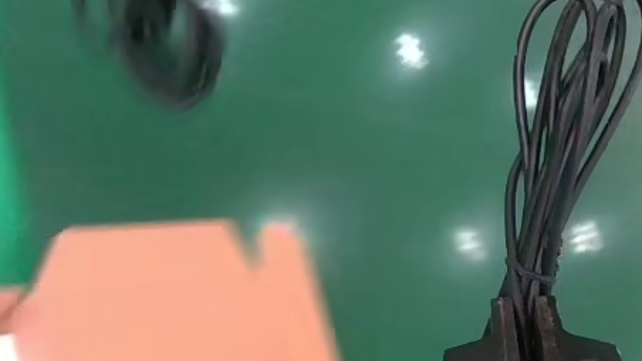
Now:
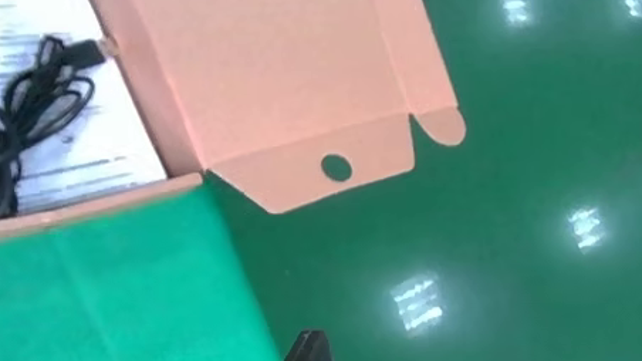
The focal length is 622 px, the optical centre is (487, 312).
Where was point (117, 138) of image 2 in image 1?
out of view
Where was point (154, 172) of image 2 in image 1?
out of view
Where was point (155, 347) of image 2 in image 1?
out of view
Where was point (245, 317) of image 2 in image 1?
out of view
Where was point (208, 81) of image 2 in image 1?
out of view
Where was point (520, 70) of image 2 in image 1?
out of view
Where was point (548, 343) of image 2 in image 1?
out of view
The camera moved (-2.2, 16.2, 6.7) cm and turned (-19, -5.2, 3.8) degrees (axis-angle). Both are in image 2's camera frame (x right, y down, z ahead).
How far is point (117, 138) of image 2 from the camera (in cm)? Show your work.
Match in image 1: out of view, so can't triangulate
Depth ~ 42.7 cm
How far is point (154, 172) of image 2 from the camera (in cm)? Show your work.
Match in image 1: out of view, so can't triangulate
Depth ~ 43.9 cm
